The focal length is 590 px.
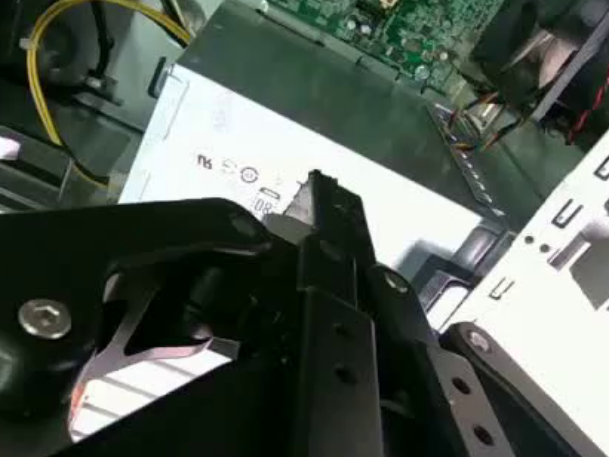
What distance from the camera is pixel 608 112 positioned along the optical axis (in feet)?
0.664

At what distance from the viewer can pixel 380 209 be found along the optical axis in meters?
0.229

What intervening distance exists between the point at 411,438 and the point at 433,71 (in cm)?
28.8

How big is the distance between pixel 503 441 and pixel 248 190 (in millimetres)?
154

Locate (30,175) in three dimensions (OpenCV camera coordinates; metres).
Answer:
(-0.107, -0.021, 0.226)

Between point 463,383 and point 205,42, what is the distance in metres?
0.186

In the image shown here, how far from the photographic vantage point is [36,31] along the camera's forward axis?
10.86 inches

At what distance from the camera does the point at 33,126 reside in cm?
30.6

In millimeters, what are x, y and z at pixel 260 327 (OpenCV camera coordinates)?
(-9, 19, 112)

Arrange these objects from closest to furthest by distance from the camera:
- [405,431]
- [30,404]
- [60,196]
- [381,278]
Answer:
[30,404] → [405,431] → [381,278] → [60,196]

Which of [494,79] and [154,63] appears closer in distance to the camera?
[494,79]

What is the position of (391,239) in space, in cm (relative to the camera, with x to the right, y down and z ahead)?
(3.5, 0.5, 23.5)

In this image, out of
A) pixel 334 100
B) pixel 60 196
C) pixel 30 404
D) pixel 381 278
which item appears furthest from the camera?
pixel 334 100

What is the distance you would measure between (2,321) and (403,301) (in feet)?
0.258

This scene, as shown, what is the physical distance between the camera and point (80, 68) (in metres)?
0.354

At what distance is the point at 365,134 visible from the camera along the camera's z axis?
0.793ft

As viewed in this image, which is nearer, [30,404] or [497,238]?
[30,404]

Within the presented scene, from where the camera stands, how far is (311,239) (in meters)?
0.123

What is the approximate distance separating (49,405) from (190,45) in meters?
0.180

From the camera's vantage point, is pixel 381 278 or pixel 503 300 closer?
pixel 381 278

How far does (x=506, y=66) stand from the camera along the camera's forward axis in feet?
0.862

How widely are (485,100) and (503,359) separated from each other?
0.208 metres

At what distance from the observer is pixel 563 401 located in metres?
0.495
